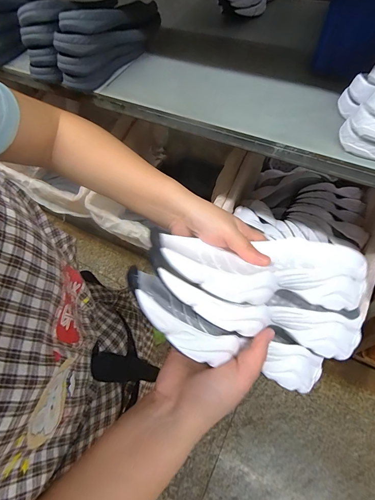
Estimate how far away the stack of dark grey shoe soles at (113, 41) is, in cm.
67.8
